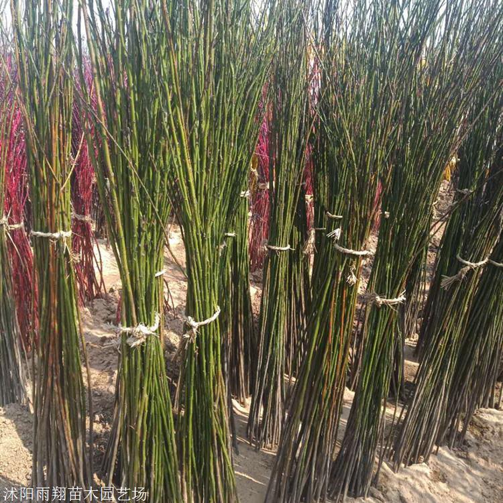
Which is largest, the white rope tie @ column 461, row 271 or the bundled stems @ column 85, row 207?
Looks like the bundled stems.
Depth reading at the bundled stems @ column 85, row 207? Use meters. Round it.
It's about 2.4 metres away.
